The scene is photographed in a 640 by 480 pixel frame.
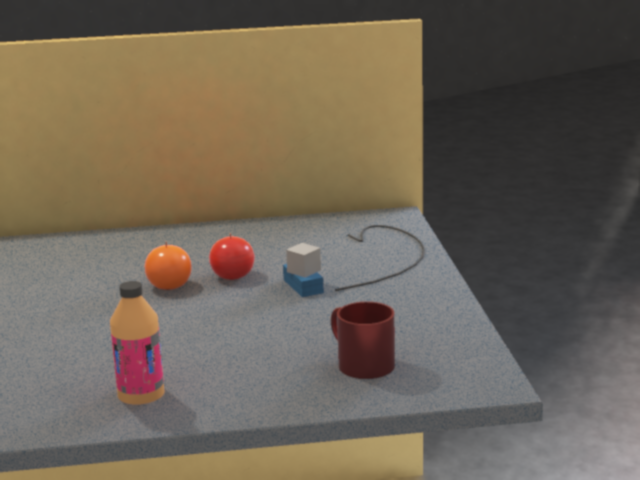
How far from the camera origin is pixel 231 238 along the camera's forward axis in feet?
6.512

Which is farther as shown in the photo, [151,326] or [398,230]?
[398,230]

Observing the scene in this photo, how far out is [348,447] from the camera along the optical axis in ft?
8.190

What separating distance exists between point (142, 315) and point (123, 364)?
2.91 inches

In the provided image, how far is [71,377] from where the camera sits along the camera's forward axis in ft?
5.496

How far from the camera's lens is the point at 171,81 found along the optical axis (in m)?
2.177

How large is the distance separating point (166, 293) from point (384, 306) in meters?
0.446

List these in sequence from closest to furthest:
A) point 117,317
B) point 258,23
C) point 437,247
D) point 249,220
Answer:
point 117,317 → point 437,247 → point 249,220 → point 258,23

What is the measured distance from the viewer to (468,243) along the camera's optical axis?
3.847 meters

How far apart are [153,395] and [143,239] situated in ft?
2.121

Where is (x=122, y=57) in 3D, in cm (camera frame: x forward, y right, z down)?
(215.0, -36.3, -33.5)

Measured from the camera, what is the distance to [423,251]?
208.1cm

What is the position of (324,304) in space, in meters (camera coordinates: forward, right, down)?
(1.888, 0.007, 0.104)

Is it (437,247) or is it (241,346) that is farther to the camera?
(437,247)

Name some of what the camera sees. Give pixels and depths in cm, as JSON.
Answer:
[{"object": "mug", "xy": [365, 341], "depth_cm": 162.0}, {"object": "block", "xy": [304, 283], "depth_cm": 191.0}]

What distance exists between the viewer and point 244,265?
1.968m

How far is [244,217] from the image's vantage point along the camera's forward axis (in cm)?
228.7

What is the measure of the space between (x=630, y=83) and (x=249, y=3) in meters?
2.063
